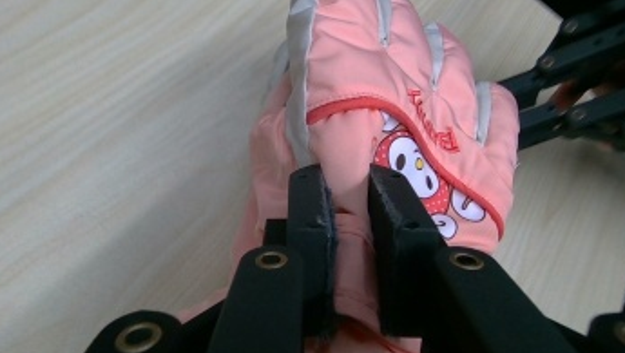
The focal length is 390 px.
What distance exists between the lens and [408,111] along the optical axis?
0.12m

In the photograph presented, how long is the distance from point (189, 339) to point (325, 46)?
8.5cm

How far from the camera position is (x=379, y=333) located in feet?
0.28

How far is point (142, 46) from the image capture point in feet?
0.70

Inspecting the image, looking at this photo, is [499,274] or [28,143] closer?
[499,274]

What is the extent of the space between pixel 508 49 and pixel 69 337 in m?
0.34

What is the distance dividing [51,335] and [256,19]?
198mm

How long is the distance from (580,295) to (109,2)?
1.071 feet

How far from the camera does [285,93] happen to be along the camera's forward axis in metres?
0.13

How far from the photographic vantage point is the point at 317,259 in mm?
78

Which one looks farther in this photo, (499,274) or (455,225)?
(455,225)

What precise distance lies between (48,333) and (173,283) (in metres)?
0.05

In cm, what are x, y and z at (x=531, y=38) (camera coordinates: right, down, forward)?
(18.2, -11.4, 32.5)

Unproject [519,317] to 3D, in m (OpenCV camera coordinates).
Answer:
(0.030, 0.021, 0.057)

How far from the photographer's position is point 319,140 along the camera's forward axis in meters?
0.10

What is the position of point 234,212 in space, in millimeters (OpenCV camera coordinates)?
(-39, 18, 194)

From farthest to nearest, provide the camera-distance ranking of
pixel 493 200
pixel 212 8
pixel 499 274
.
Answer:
pixel 212 8 > pixel 493 200 > pixel 499 274

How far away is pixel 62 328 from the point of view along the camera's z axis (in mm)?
155

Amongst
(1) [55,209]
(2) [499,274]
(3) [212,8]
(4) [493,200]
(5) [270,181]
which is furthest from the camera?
(3) [212,8]

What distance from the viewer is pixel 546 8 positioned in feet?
1.14

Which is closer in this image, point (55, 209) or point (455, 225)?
point (455, 225)

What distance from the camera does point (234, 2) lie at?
0.25 metres

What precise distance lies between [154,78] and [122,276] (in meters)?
0.10
